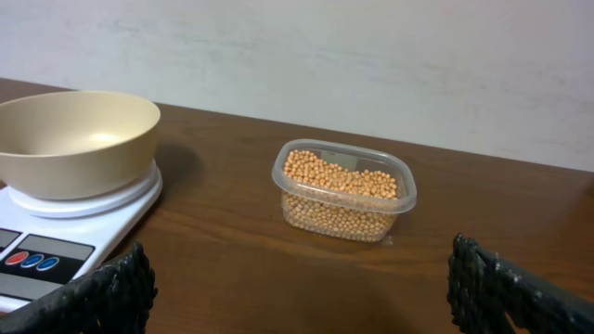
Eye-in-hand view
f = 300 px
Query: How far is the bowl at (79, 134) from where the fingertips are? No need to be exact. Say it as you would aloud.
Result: Thirty-nine centimetres
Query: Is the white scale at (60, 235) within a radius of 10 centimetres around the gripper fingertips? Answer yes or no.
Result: No
